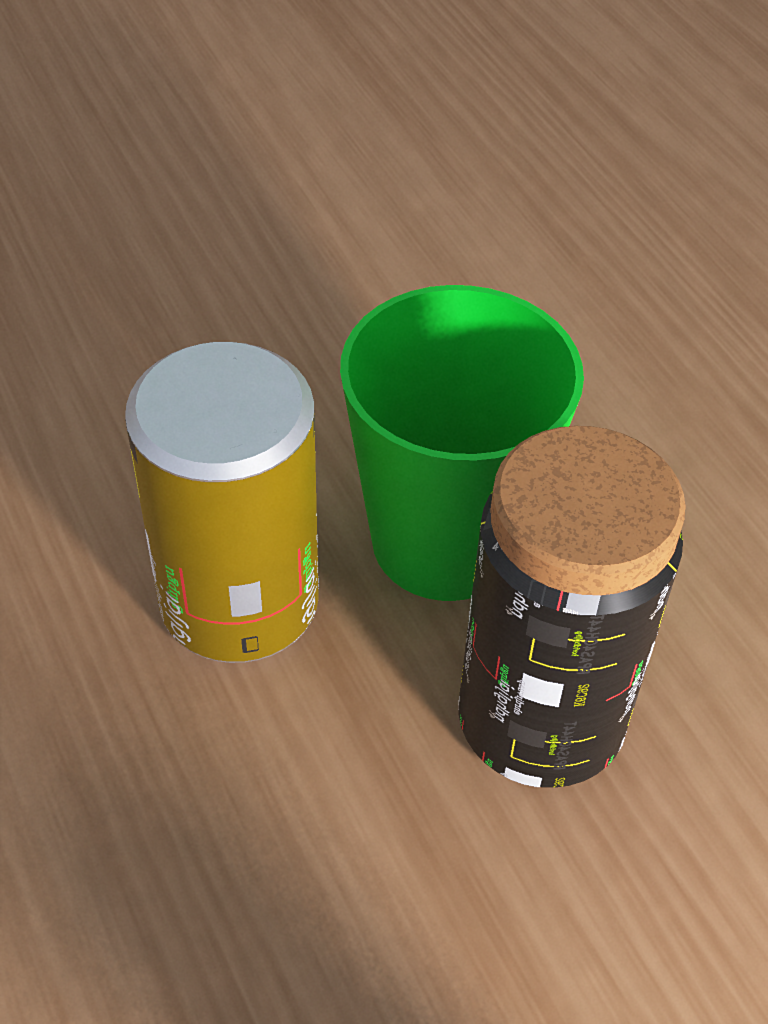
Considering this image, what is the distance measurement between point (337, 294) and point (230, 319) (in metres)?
0.056

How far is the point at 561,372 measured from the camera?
0.541 m

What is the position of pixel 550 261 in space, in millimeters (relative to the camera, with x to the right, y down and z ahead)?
(86, -129, 722)

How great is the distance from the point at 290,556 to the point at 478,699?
8.7cm

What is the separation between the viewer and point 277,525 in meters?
0.503

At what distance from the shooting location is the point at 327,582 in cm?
59.2

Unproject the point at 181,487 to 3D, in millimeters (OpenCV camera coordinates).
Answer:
(-69, -8, 479)

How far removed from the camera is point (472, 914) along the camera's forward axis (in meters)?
0.503

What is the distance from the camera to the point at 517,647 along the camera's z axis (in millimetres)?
465

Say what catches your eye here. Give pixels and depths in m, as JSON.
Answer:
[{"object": "can", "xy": [228, 497], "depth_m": 0.480}, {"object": "jar", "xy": [567, 601], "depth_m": 0.439}]

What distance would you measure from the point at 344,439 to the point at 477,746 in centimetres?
17.3

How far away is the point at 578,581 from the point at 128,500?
10.07 inches

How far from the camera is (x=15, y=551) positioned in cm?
59.9

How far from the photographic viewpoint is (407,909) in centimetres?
50.4

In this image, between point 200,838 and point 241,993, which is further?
point 200,838

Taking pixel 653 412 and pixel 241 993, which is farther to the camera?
pixel 653 412

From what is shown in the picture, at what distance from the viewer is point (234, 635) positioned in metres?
0.546

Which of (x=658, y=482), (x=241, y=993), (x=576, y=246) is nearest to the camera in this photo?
(x=658, y=482)
